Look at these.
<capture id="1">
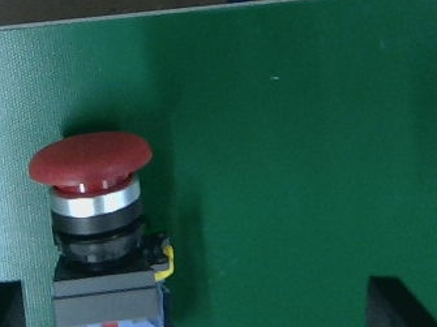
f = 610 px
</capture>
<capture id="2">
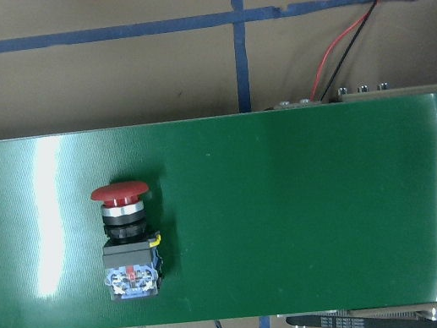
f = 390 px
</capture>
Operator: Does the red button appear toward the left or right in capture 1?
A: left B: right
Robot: A: left
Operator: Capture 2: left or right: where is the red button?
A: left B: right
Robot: A: left
